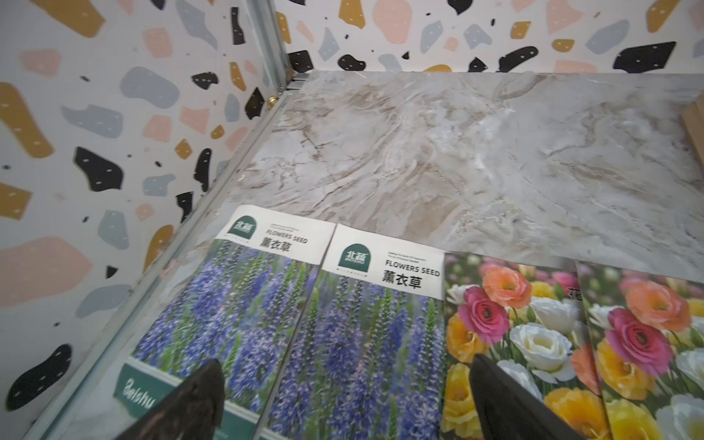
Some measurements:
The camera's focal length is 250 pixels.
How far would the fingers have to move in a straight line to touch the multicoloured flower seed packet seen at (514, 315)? 13.6 cm in a straight line.
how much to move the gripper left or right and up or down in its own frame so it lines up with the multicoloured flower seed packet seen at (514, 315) The gripper should go 11.4 cm right and 3.8 cm down.
